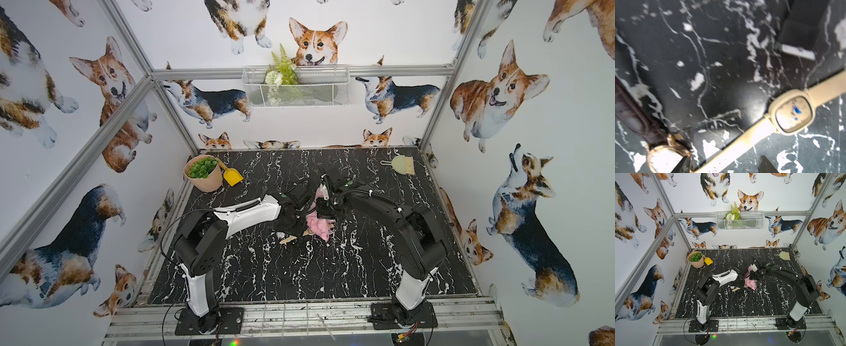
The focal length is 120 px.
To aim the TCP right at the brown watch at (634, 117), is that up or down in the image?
Move up in the image.

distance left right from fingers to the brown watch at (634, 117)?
My estimate is 7 cm left.

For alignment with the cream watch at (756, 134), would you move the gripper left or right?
Right, as far as I can tell.

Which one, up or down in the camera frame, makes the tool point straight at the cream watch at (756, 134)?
Up, in the camera frame.

